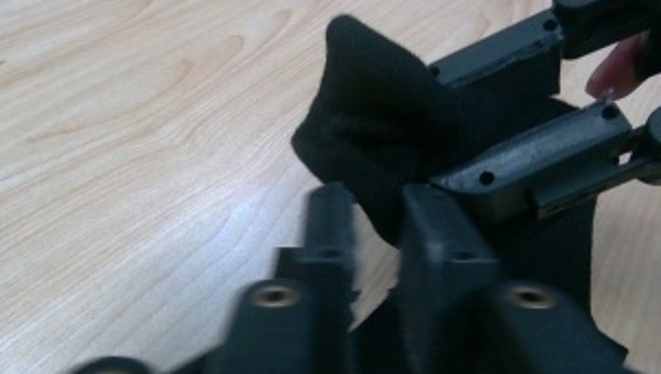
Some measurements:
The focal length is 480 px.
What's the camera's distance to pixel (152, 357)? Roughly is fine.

7 in

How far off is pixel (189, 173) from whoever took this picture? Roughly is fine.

9 in

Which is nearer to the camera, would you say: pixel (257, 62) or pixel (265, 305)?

Pixel (265, 305)

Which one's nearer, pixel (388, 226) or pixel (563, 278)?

Pixel (388, 226)

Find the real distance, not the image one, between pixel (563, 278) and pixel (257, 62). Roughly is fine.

8 in

